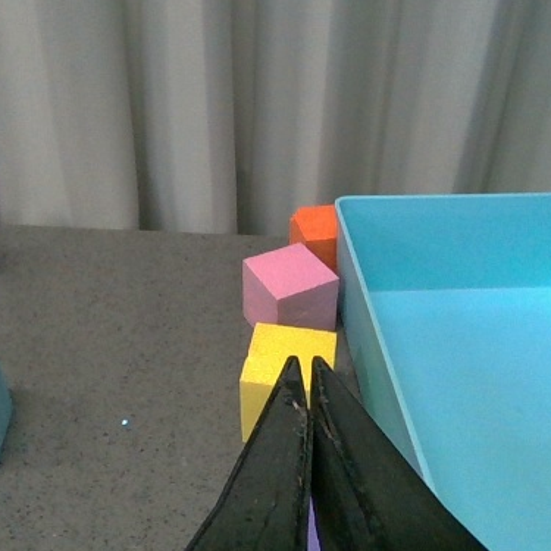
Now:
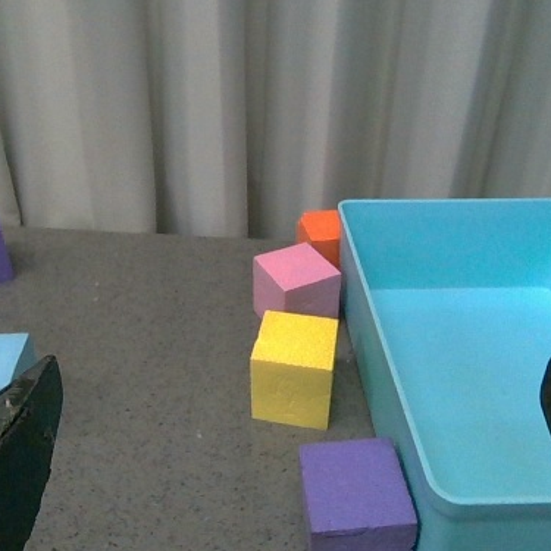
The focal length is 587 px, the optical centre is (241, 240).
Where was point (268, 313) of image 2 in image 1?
[259, 326]
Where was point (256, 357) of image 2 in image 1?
[246, 379]
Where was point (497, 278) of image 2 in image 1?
[505, 278]
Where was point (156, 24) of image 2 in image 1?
[134, 3]
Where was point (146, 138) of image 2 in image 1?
[125, 129]
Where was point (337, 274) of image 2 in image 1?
[334, 278]
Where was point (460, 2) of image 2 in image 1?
out of view
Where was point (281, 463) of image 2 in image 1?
hidden
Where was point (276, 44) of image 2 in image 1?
[266, 25]
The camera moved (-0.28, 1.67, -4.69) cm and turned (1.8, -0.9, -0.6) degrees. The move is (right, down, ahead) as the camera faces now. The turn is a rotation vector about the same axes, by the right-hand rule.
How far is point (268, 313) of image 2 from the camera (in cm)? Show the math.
Same point in image 1: (259, 326)
Lens distortion: small
Corrected for the turn = (259, 326) rotated by (-1.8, 0.9, 0.6) degrees = (267, 345)
Disparity in y = 345 − 313 = 32 px
Pixels from centre = 345 − 240 = 105 px
Depth = (focal length × move down − pixels from centre × move ahead) / disparity = (587 × 1.67 − 105 × (-4.69)) / 32 = (980.29 − (-492.45)) / 32 = 1472.74 / 32 = 46.0 cm
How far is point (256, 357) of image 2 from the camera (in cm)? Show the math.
Same point in image 1: (246, 379)
Lens distortion: small
Corrected for the turn = (246, 379) rotated by (-1.8, 0.9, 0.6) degrees = (254, 399)
Disparity in y = 399 − 357 = 42 px
Pixels from centre = 399 − 240 = 159 px
Depth = (focal length × move down − pixels from centre × move ahead) / disparity = (587 × 1.67 − 159 × (-4.69)) / 42 = (980.29 − (-745.71)) / 42 = 1726 / 42 = 41.1 cm
